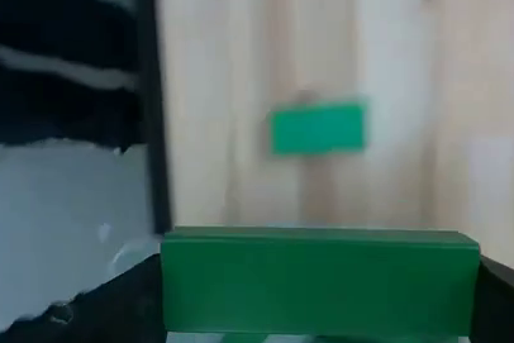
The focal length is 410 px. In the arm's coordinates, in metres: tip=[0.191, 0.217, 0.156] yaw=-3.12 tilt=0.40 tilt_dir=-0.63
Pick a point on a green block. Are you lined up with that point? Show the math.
Green block: at (319, 280)
Where the gripper would land: (323, 274)
Error right in the image ~ 0.003 m
Error up in the image ~ 0.004 m
Image right, in the arm's axes = (cos(yaw), sin(yaw)) = (cos(-3.12), sin(-3.12)) = (-1.000, -0.022)
Image up, in the arm's axes = (-sin(yaw), cos(yaw)) = (0.022, -1.000)
Move = error right * image right + error up * image up = 0.003 * (-1.000, -0.022) + 0.004 * (0.022, -1.000) = (-0.003, -0.004) m
Goal = tip + move = (0.191, 0.217) + (-0.003, -0.004) = (0.188, 0.213) m
Distance to move = sqrt((-0.003)**2 + (-0.004)**2) = 0.005 m
Lined up (within 0.02 m)? 0.005 < 0.02, so yes
